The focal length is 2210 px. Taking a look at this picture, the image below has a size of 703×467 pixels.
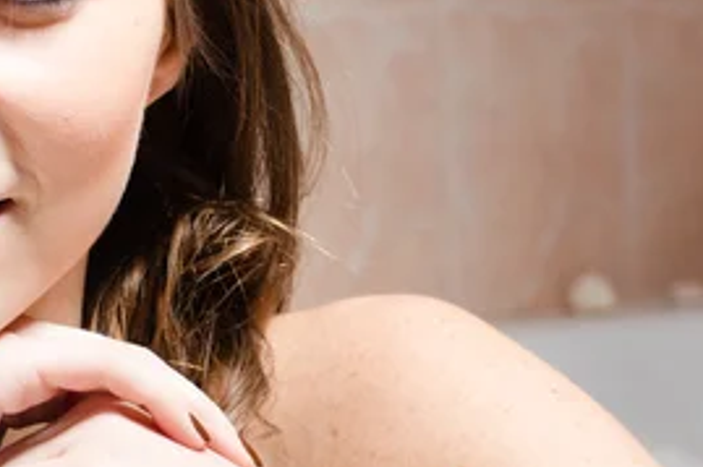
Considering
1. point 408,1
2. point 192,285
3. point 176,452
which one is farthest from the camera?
point 408,1

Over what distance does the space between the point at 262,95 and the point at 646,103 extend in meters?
1.49

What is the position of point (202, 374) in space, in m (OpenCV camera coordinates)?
(-0.07, 0.07, 1.06)

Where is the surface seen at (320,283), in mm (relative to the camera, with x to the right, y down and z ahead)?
(-31, 49, 2189)

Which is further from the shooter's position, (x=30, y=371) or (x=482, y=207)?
(x=482, y=207)

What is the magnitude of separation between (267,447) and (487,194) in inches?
51.1

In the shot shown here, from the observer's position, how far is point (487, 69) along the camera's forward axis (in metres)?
2.33

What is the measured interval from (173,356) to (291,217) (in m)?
0.09

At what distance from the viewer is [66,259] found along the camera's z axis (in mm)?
967

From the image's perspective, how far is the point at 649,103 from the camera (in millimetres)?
2517

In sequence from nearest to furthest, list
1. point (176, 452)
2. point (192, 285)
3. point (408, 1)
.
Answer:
point (176, 452) < point (192, 285) < point (408, 1)

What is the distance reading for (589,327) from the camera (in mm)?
2267

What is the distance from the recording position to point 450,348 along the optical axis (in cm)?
103

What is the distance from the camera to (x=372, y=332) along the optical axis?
41.7 inches

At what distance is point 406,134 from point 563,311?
1.01ft

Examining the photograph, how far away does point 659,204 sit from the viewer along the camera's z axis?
2.54m

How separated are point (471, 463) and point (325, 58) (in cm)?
121

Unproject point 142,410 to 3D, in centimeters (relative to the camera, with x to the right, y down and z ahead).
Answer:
(-9, 7, 93)

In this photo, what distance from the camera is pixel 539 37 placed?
2.39 meters

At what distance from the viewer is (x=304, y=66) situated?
111 centimetres

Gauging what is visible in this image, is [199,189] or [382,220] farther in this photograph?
[382,220]

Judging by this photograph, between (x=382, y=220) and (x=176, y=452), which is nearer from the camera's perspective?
(x=176, y=452)
